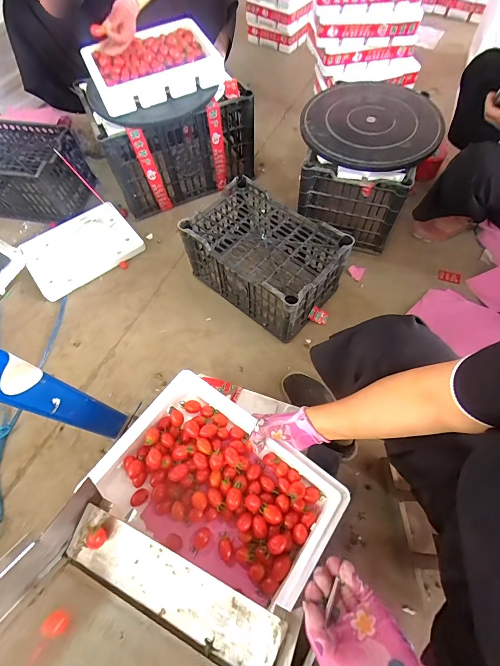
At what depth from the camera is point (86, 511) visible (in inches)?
17.05

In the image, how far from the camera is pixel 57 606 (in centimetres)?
38.6

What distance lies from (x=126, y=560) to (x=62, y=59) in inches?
53.41

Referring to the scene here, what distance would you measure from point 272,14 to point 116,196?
3.257 ft

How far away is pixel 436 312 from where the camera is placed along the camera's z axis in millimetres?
915

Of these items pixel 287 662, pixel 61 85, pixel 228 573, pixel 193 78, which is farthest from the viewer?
pixel 61 85

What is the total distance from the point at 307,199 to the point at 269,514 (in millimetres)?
826

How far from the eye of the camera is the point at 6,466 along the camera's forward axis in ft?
2.611

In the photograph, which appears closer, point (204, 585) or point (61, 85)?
point (204, 585)

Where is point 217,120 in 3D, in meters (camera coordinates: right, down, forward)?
(-0.094, -0.620, 0.928)

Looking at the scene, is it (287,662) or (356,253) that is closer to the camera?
(287,662)

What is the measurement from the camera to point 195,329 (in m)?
0.950

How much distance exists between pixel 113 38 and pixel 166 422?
0.979 metres

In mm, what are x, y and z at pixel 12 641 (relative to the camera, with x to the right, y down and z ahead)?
(-270, 350, 361)

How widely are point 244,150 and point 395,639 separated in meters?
1.232

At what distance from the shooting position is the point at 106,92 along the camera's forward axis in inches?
32.09

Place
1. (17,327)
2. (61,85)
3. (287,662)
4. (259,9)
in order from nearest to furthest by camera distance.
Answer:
(287,662), (17,327), (61,85), (259,9)

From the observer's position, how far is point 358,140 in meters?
0.864

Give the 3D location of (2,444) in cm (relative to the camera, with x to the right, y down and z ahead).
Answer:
(-63.0, 28.5, 81.0)

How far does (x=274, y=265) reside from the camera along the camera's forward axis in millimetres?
800

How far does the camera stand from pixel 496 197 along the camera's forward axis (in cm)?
74.5

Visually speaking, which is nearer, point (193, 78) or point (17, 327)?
point (193, 78)

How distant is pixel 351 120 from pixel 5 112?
130.0 centimetres
